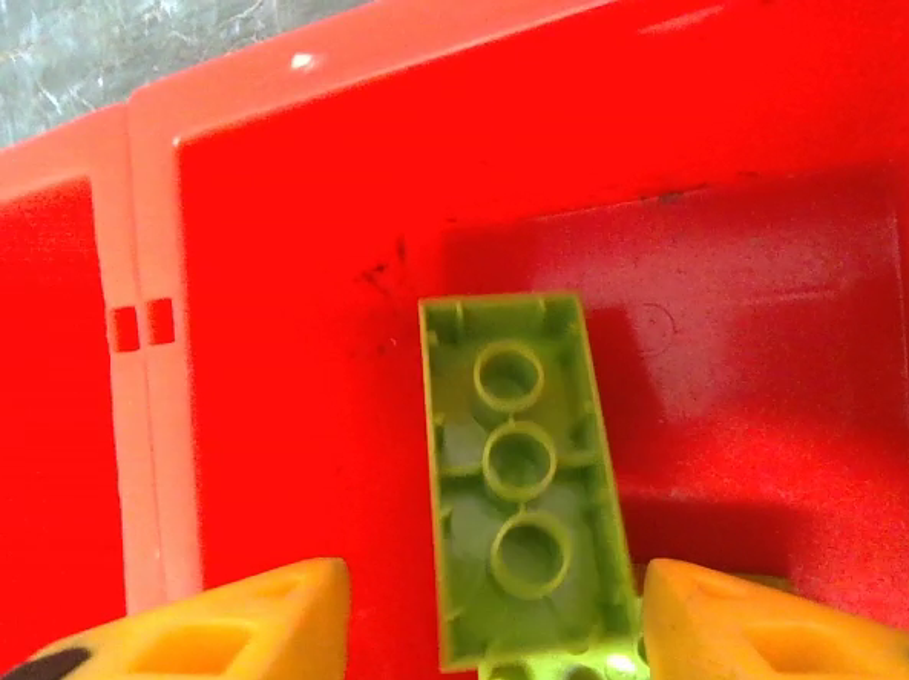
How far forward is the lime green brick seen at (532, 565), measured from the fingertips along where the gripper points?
about 0.8 centimetres
